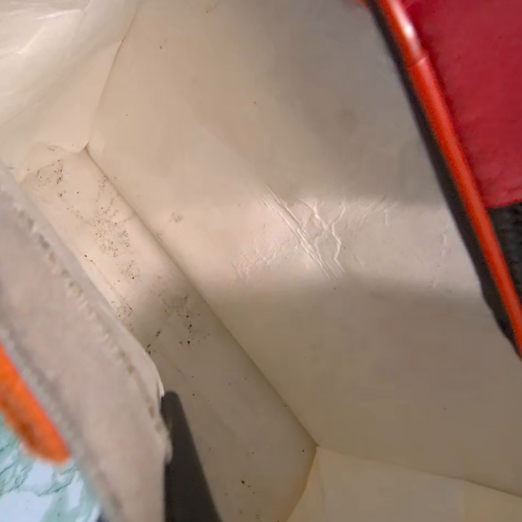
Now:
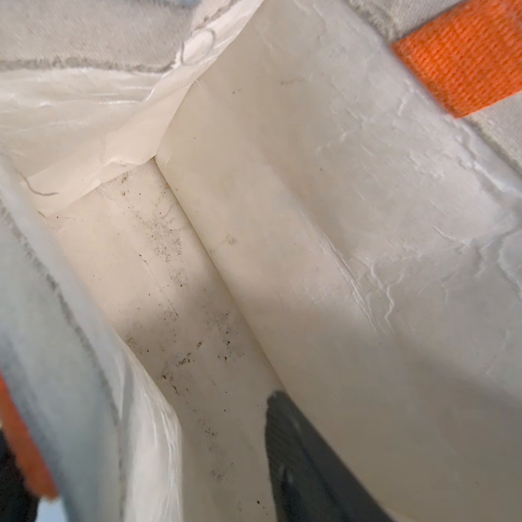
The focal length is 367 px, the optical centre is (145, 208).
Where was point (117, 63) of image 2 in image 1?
moved
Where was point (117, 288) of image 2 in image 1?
hidden
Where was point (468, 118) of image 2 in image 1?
moved
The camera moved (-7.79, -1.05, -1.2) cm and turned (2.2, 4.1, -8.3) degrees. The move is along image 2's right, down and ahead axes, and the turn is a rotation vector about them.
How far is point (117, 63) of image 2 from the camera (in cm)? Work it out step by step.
Same point in image 1: it moved, so can't triangulate
Depth by eye ≈ 11.8 cm
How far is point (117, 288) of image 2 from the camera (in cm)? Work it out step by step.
Same point in image 1: hidden, so can't triangulate
Depth by eye ≈ 30.7 cm
